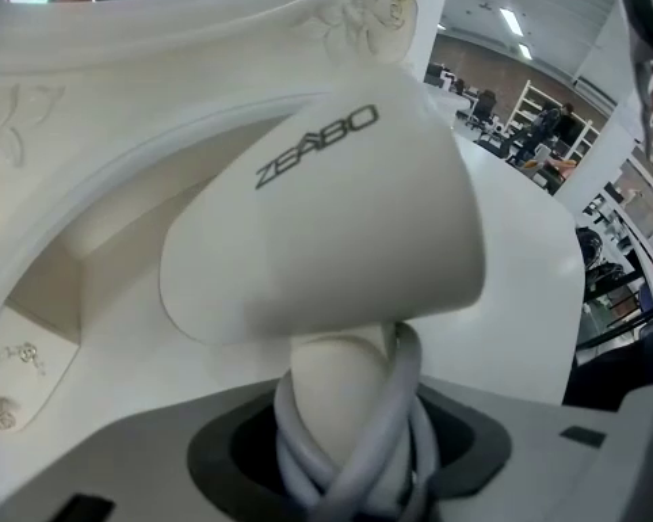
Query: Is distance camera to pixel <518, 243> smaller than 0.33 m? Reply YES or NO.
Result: YES
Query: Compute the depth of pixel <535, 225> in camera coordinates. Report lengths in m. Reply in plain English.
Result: The depth of pixel <535, 225> is 0.194 m.
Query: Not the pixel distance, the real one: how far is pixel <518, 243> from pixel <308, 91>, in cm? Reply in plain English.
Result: The 3D distance between pixel <518, 243> and pixel <308, 91> comes to 25.2 cm.
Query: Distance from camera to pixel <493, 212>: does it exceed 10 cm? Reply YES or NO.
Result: YES
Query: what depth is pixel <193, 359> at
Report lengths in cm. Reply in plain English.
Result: The distance between the lens and pixel <193, 359> is 10.7 cm.
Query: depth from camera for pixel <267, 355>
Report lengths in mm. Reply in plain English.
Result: The distance from the camera to pixel <267, 355> is 111 mm.
